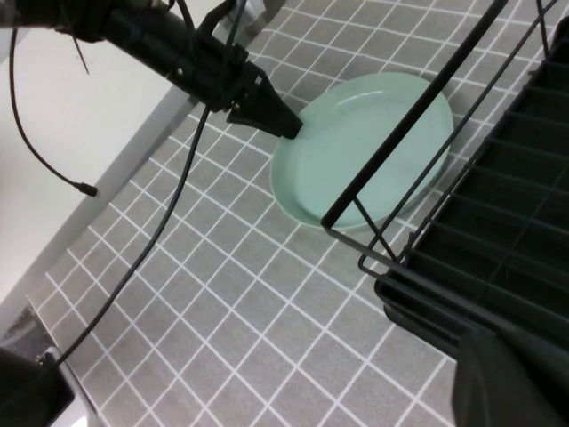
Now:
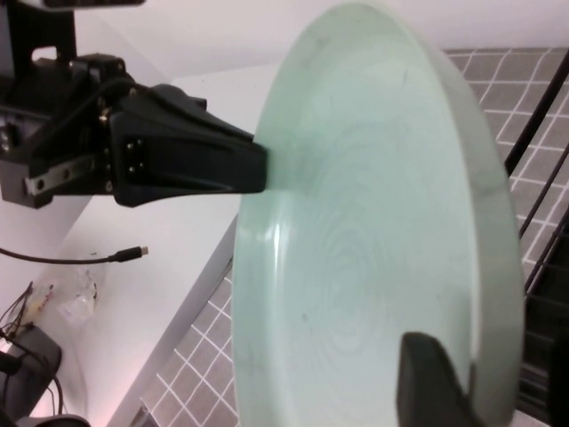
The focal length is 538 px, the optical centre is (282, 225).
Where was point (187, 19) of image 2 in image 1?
out of view
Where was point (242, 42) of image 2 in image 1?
out of view
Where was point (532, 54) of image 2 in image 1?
out of view
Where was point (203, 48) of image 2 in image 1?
out of view
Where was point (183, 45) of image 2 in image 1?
out of view
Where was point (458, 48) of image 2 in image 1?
out of view
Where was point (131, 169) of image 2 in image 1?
moved
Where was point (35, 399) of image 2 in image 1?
out of view
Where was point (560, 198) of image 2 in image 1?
[477, 136]
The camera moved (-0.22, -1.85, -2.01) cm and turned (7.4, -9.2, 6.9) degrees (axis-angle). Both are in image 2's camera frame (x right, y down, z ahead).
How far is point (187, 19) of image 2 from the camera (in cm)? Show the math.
Match in image 1: out of view, so can't triangulate
Depth ~ 91.6 cm
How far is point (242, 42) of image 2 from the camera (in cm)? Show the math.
Match in image 1: out of view, so can't triangulate
Depth ~ 89.5 cm
